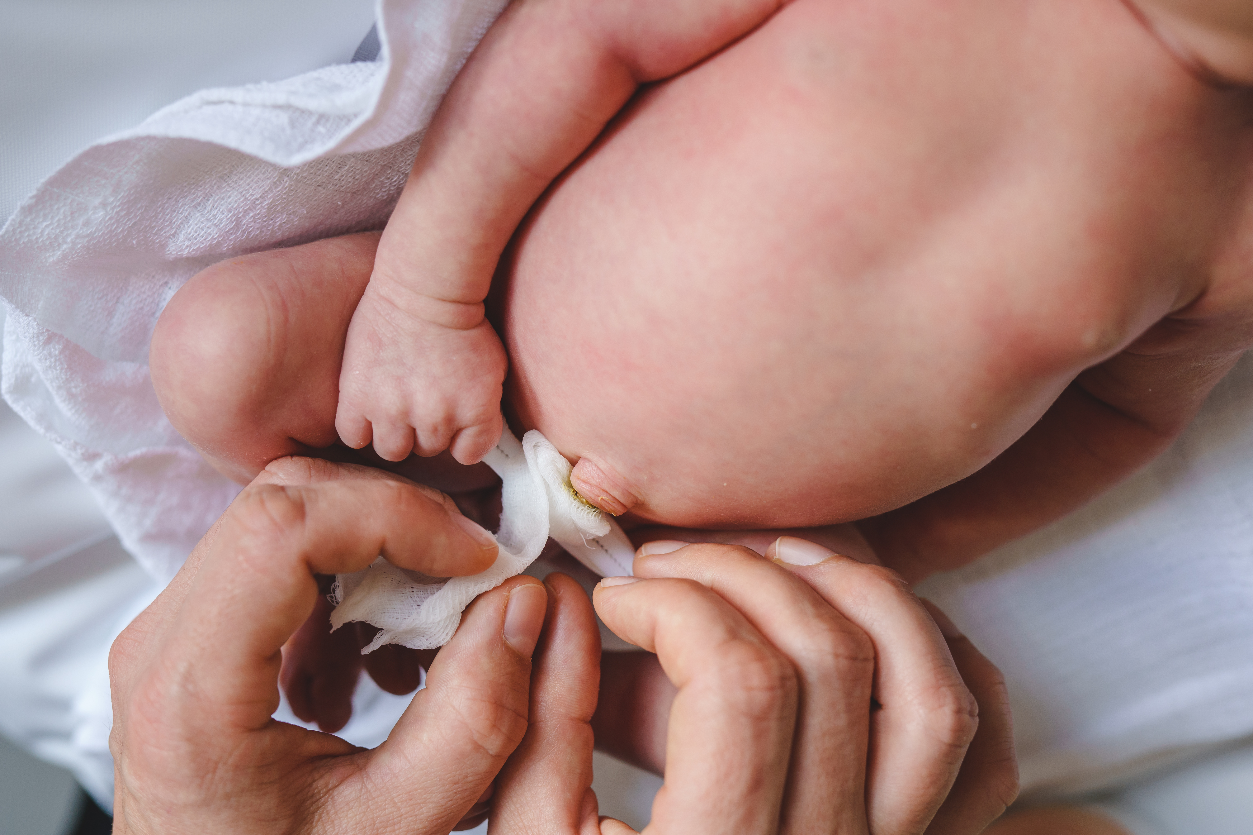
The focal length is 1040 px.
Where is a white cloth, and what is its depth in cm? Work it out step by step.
Pixel: (516, 541)
Endpoints: (333, 626), (579, 498)
Apparent size = √((579 - 333)² + (626 - 498)²) = 277 px
Physical size ≈ 5.4 cm
Depth = focal length · physical size / apparent size = 1040 · 5.4 / 277 = 20.3 cm
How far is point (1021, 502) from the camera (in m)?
0.250
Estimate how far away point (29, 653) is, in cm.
27.1
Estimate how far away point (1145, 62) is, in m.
0.160
